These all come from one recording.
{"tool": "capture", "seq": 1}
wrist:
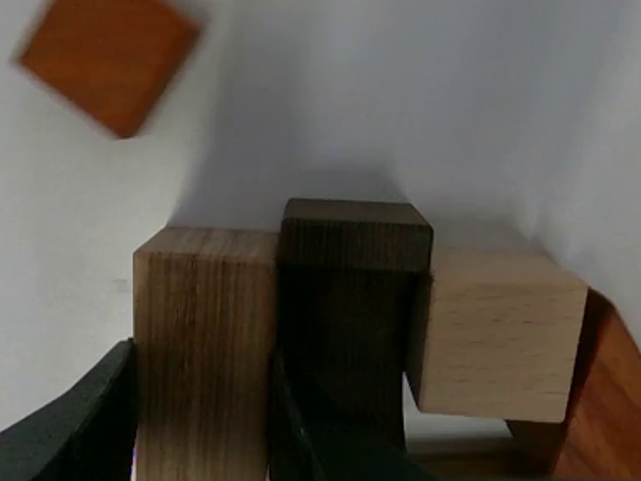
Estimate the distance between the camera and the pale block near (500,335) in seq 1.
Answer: about 133 mm
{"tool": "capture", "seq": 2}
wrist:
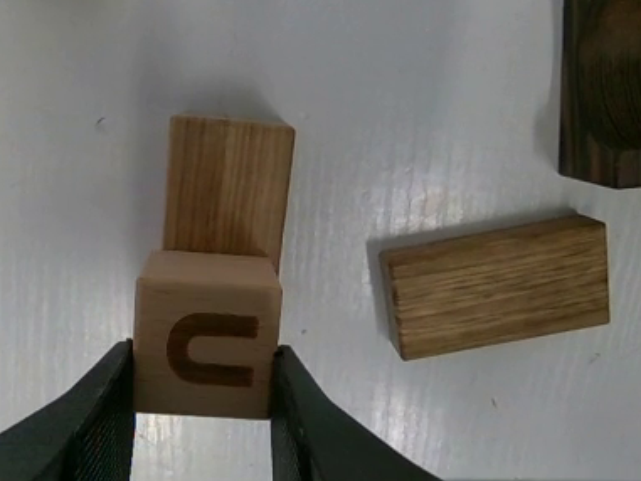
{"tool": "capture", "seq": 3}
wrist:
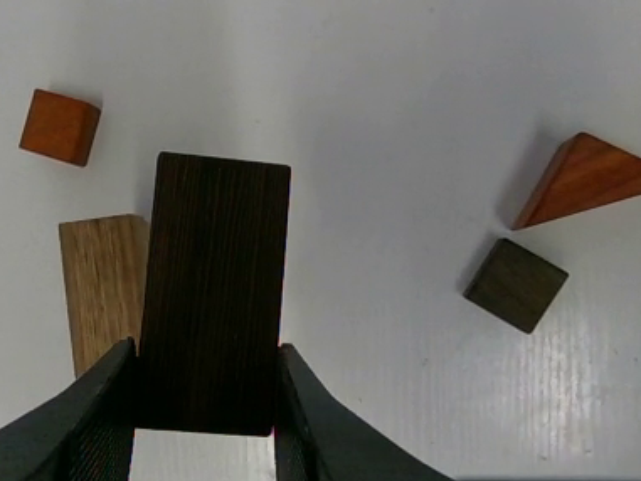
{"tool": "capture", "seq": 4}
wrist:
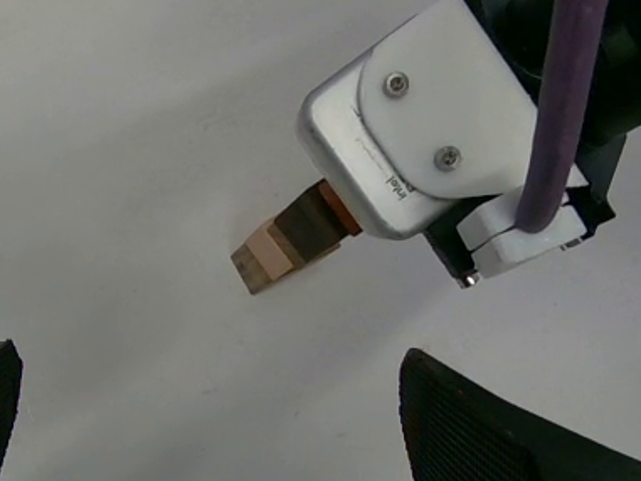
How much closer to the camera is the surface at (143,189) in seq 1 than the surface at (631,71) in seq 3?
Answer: 138 mm
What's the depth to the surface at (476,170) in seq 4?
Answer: about 154 mm
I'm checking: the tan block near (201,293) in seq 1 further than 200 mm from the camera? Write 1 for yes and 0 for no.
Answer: 0
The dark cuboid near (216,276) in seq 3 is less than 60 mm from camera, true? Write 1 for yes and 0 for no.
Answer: 0
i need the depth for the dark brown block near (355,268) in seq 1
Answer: about 136 mm
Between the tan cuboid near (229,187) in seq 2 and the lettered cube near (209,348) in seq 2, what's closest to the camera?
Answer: the lettered cube
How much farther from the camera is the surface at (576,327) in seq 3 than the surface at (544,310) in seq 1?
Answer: 162 mm
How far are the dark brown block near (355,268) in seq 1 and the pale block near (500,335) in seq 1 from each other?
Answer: about 31 mm
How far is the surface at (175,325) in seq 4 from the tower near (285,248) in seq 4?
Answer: about 87 mm
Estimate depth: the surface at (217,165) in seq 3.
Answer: about 143 mm
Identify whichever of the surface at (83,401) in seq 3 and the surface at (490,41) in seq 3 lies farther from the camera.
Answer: the surface at (490,41) in seq 3
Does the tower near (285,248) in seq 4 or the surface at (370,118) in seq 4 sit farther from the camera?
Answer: the tower near (285,248) in seq 4
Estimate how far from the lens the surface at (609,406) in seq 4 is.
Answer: about 520 mm
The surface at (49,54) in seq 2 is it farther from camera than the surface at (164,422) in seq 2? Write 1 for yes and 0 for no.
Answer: 0
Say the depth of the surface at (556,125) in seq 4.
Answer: about 123 mm
